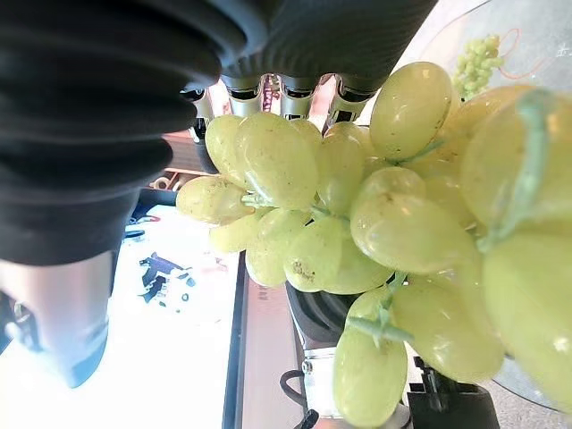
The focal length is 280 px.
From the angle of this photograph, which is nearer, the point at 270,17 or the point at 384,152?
the point at 270,17

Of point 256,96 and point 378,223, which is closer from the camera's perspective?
point 378,223

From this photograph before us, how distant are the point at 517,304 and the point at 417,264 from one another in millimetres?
22

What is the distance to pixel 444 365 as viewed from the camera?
0.078 m

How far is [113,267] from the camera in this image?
0.067 metres

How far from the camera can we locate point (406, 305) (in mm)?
85

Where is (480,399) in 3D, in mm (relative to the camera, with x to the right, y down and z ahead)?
(79, 66, 110)

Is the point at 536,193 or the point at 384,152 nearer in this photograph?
the point at 536,193

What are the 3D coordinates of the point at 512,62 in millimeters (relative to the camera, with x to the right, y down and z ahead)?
(462, -325, 552)

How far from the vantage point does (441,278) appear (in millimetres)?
80

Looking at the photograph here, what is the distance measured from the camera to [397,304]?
0.285ft

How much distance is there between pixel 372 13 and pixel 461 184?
4.7 centimetres

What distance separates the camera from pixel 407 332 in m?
0.083

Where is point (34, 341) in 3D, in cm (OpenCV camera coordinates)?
(-5.4, 2.6, 6.4)

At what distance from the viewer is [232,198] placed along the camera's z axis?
0.110 m

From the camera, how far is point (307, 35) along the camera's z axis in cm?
7.1

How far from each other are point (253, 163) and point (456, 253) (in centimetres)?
6.1

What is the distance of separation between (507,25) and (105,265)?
32.57 inches

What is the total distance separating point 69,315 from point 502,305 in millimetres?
98

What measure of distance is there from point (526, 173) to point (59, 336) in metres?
0.105

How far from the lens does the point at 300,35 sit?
0.071m

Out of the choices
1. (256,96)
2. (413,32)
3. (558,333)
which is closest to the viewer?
(558,333)

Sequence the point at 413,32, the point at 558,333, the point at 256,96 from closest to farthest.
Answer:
1. the point at 558,333
2. the point at 413,32
3. the point at 256,96
